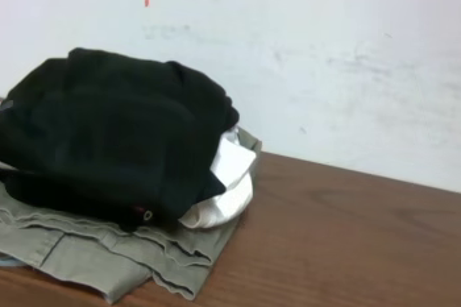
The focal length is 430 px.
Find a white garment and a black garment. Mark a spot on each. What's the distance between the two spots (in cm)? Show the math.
White garment: pixel (220, 208), depth ≈ 38.1 cm
Black garment: pixel (111, 121), depth ≈ 34.9 cm
Offset in the image plane ≈ 11.2 cm
Depth offset = 38.1 - 34.9 = 3.2 cm
Straight-line distance = √(offset in the image plane² + depth offset²) = √(11.2² + 3.2²) = 11.6 cm
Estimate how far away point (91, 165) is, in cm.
32.7
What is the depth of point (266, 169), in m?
0.563
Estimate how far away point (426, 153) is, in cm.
58.7
